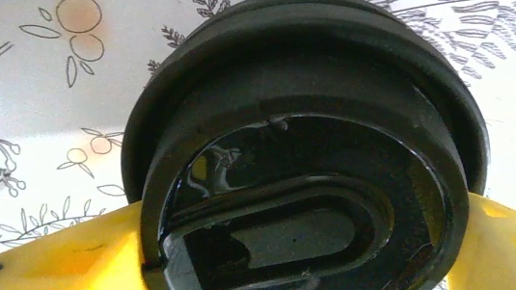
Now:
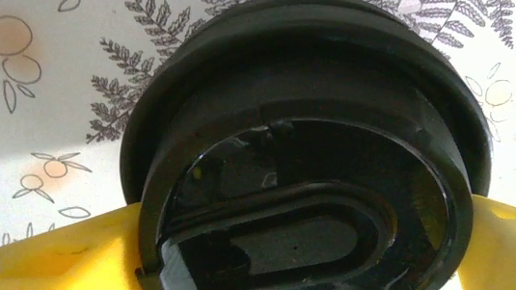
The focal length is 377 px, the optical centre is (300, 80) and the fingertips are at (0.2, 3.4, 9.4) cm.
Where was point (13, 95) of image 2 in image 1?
[74, 71]
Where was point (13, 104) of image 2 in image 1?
[73, 79]
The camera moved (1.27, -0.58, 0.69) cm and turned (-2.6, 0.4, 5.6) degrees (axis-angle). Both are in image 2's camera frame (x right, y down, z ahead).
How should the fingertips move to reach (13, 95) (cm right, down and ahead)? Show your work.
Same point in image 1: (74, 71)
Lens distortion: small
With the camera's turn undone = (74, 71) rotated by (2.6, -0.4, -5.6) degrees = (70, 76)
Shift in x = 70 − 13 = 57 px
Pixels from centre = 70 − 300 = -230 px
Depth = (focal length × move right − pixels from centre × move ahead) / shift = (377 × 1.27 − (-230) × 0.69) / 57 = (478.79 − (-158.7)) / 57 = 637.49 / 57 = 11.2 cm
Right of the camera ≈ -8.7 cm
Down from the camera ≈ 0.5 cm
Offset = (right, down, depth) − fingertips = (-8.7, 0.5, 11.2) − (0.2, 3.4, 9.4) = (-8.9, -2.9, 1.8) cm
Between the fingers? no
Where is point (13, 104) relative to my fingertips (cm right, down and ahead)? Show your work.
Same point in image 1: (73, 79)
Lens distortion: small
With the camera's turn undone = (73, 79) rotated by (2.6, -0.4, -5.6) degrees = (70, 84)
Shift in x = 70 − 13 = 57 px
Pixels from centre = 70 − 300 = -230 px
Depth = (focal length × move right − pixels from centre × move ahead) / shift = (377 × 1.27 − (-230) × 0.69) / 57 = (478.79 − (-158.7)) / 57 = 637.49 / 57 = 11.2 cm
Right of the camera = (x − centre x) × depth / focal length = (13 − 300) × 11.2 / 377 = -8.5 cm
Down from the camera = (y − centre y) × depth / focal length = (104 − 80) × 11.2 / 377 = 0.7 cm
Offset = (right, down, depth) − fingertips = (-8.5, 0.7, 11.2) − (0.2, 3.4, 9.4) = (-8.7, -2.7, 1.8) cm
Between the fingers? no
